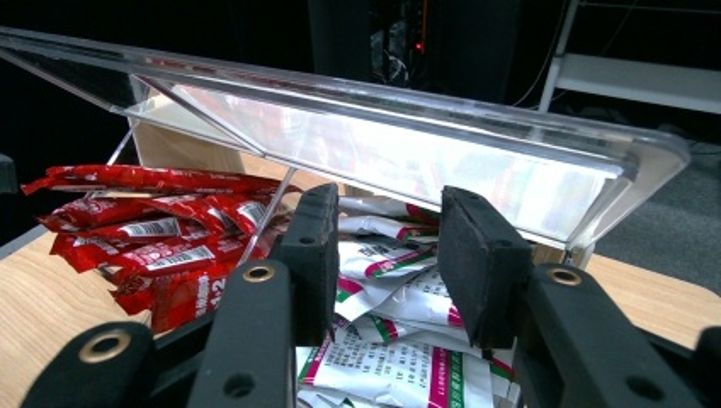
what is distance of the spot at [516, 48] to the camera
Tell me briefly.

The spot at [516, 48] lies at roughly 1.39m from the camera.

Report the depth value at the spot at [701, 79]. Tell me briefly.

The depth of the spot at [701, 79] is 1.35m.

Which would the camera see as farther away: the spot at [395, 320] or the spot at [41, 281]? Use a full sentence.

From the camera's viewpoint, the farther of the spot at [395, 320] and the spot at [41, 281] is the spot at [41, 281].

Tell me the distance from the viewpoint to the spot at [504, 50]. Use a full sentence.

In this image, the depth of the spot at [504, 50] is roughly 1.42m.

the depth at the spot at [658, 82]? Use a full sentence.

From where the picture was taken, the spot at [658, 82] is about 1.41m away.

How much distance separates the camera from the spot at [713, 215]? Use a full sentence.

The spot at [713, 215] has a depth from the camera of 1.31m.

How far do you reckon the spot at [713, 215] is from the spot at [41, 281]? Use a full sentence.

A string stretched from the spot at [713, 215] to the spot at [41, 281] would measure 1.87m.

